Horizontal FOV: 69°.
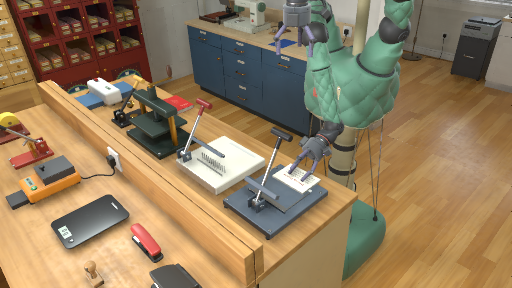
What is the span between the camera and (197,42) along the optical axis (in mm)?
3787

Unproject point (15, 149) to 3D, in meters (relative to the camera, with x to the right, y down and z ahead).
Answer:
(-1.101, 0.025, 1.705)

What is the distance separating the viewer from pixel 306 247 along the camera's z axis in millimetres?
1228

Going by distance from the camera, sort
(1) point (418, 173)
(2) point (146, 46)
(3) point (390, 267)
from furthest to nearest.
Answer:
(2) point (146, 46), (1) point (418, 173), (3) point (390, 267)

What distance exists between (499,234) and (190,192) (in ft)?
6.738

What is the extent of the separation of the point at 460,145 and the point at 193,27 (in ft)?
8.824

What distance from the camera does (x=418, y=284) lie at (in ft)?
6.608

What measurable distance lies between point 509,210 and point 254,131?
2.020 metres

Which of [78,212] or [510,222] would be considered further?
[510,222]

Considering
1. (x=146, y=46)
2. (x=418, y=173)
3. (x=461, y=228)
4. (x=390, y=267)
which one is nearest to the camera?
(x=390, y=267)

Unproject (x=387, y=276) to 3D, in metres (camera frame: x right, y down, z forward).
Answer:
(0.729, 0.734, 2.064)

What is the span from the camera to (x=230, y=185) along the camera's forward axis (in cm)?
140.2

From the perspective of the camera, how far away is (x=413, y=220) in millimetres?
2411

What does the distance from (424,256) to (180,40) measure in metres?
3.412

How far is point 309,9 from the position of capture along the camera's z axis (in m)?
1.076

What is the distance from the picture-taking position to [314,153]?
1.365m

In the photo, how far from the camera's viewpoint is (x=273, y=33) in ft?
10.752

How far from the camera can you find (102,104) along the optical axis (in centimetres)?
204.2

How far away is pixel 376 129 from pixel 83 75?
8.827ft

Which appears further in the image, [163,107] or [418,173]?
[418,173]

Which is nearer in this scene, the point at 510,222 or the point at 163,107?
the point at 163,107

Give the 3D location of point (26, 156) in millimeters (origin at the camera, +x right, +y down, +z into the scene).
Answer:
(-998, 54, 1620)

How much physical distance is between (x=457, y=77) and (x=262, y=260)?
4077 millimetres
